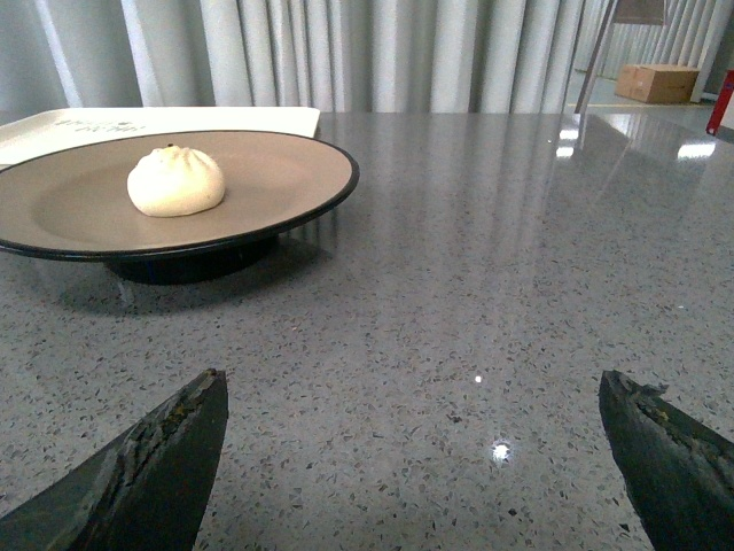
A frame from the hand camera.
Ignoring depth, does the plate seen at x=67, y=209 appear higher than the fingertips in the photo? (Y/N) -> Y
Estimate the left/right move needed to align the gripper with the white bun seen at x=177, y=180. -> left 4.8 inches
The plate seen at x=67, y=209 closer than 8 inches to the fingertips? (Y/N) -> N
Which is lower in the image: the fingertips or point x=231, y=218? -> the fingertips
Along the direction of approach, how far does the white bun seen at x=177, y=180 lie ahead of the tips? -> about 7.5 inches
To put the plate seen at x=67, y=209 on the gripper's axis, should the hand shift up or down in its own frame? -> down
